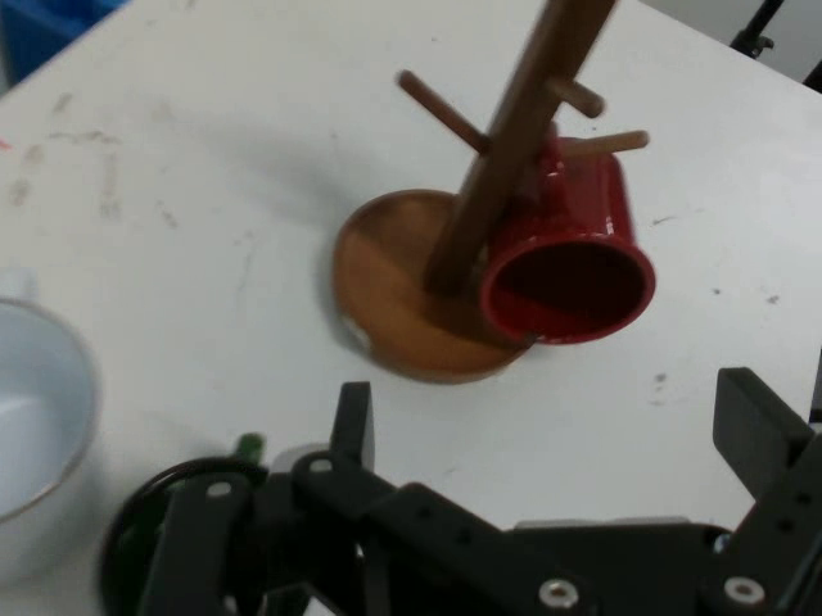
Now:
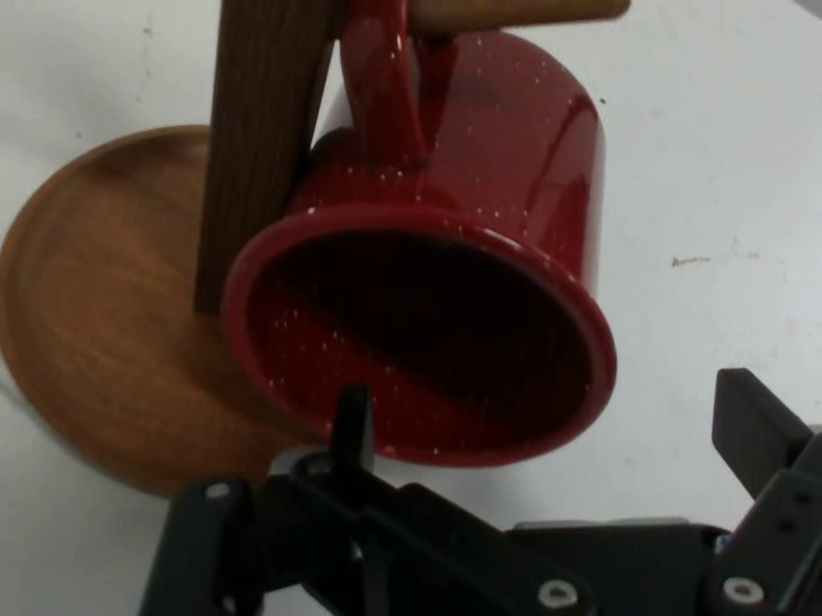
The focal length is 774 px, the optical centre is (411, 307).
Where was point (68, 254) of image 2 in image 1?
[355, 269]
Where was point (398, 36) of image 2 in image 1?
[558, 163]
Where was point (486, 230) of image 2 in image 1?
[602, 236]
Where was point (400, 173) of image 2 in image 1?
[562, 217]
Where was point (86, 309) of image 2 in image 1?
[373, 296]
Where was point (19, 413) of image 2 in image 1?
[357, 352]
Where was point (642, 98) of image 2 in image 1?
[617, 118]
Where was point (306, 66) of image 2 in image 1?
[514, 176]
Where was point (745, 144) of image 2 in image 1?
[684, 139]
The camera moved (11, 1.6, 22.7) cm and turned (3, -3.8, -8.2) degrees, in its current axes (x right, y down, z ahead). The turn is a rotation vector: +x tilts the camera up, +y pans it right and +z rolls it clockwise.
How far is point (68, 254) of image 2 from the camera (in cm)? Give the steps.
Match in image 1: (355, 269)
Lens distortion: small
Corrected for the turn = (355, 269) rotated by (-3, 3.8, 8.2) degrees = (409, 306)
Parallax in x = 409 − 68 = 341 px
Pixels from centre = 409 − 411 = -2 px
Depth = (focal length × move right − pixels from centre × move ahead) / parallax = (774 × 11 − (-2) × 22.7) / 341 = (8514 − (-45.4)) / 341 = 8559.4 / 341 = 25.1 cm
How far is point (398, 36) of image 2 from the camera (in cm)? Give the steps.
Match in image 1: (558, 163)
Lens distortion: small
Corrected for the turn = (558, 163) rotated by (-3, 3.8, 8.2) degrees = (627, 229)
Parallax in x = 627 − 398 = 229 px
Pixels from centre = 627 − 411 = 216 px
Depth = (focal length × move right − pixels from centre × move ahead) / parallax = (774 × 11 − 216 × 22.7) / 229 = (8514 − 4903.2) / 229 = 3610.8 / 229 = 15.8 cm
